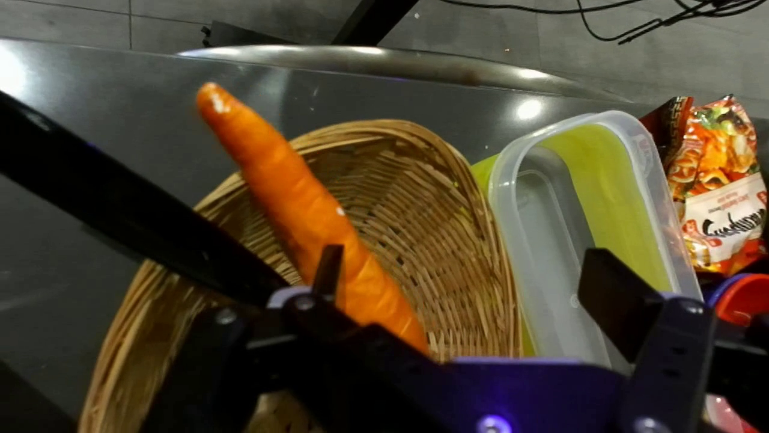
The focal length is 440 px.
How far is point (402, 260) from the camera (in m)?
0.242
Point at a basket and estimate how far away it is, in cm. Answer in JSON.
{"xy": [432, 240], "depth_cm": 22.8}
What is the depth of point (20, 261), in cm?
19.5
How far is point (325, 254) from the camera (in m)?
0.147
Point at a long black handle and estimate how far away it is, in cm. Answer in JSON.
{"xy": [121, 195], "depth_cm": 14.4}
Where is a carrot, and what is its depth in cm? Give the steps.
Location: (336, 234)
Endpoints: (281, 244), (339, 203)
Apparent span = √((339 - 281)² + (244 - 203)²) = 71 px
Physical span ≈ 2.6 cm
Depth = focal length × physical span / apparent span = 440 × 2.6 / 71 = 16.1 cm
